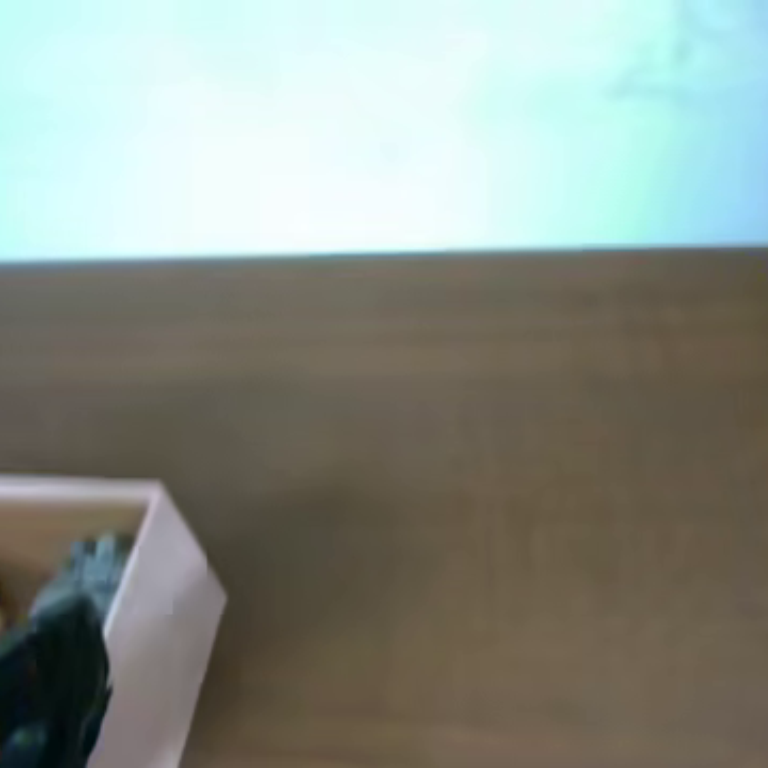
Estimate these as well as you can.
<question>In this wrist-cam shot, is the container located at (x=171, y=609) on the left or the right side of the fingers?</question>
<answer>Left.</answer>
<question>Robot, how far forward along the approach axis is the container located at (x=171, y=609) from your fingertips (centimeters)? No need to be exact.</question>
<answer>About 17 cm along the axis.</answer>
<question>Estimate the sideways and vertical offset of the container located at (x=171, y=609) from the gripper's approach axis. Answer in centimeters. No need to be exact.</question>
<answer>It's 12 cm to the left and 16 cm down.</answer>
